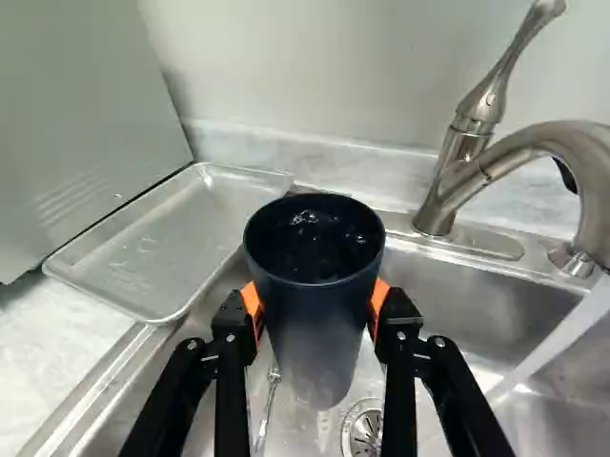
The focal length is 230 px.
(1) The surface at 177,92 or the surface at 107,407, which one's closer?
Solution: The surface at 107,407
(2) The surface at 420,210 or the surface at 493,77, which one's closer?
Solution: The surface at 493,77
(3) The surface at 494,34 or the surface at 406,371, which one's closer?
Solution: The surface at 406,371
(4) is the camera less than 800 millimeters away from the surface at 114,271
Solution: Yes
(5) how far between the surface at 177,92 and the surface at 114,271
Give it in millimeters. Roughly is fine.
Solution: Around 383 millimeters
